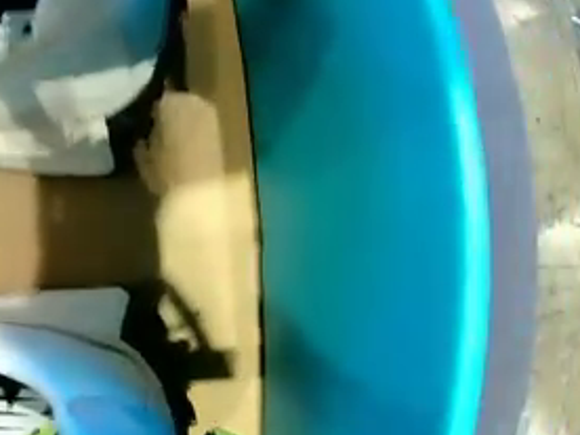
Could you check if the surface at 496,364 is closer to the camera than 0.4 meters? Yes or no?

Yes.

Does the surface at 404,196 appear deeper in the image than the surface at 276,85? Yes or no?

No.

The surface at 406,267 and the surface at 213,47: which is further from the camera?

The surface at 213,47.

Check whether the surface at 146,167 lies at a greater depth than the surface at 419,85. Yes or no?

Yes.

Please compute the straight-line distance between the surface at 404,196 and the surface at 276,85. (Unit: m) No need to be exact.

About 0.09 meters.

